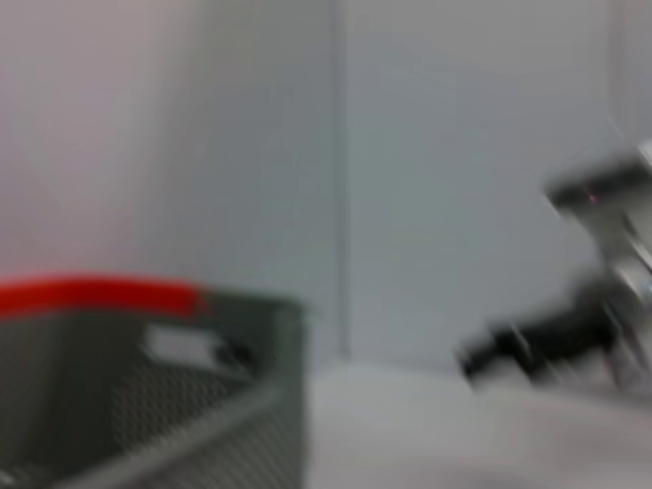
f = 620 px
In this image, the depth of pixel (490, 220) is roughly 0.91 m.
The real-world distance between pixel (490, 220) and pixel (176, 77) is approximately 0.50 m.
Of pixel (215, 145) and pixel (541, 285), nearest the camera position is pixel (215, 145).
